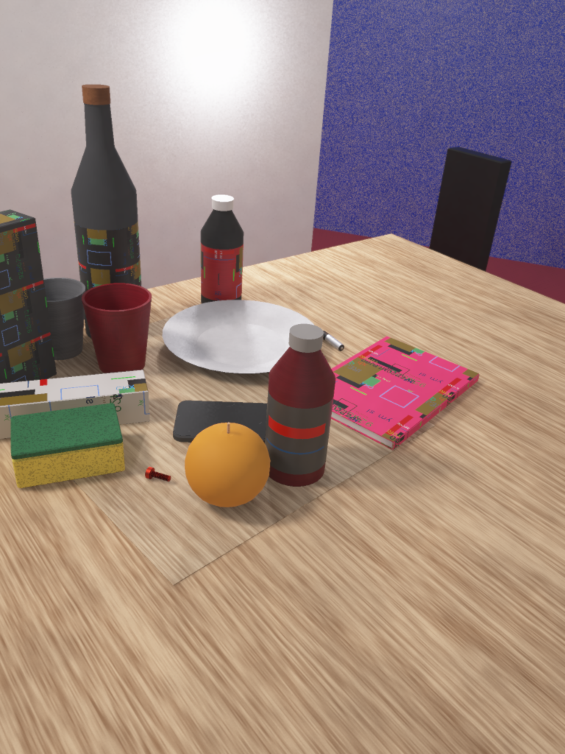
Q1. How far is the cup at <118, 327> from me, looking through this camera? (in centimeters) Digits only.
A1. 73.0

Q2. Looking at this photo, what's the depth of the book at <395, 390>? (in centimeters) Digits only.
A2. 76.4

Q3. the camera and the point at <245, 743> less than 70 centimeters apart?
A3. Yes

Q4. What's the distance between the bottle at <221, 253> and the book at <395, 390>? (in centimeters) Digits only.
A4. 31.7

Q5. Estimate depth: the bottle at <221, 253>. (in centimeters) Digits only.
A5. 90.0

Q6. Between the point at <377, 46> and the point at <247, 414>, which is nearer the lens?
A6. point at <247, 414>

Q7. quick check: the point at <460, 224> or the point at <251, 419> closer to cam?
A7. point at <251, 419>

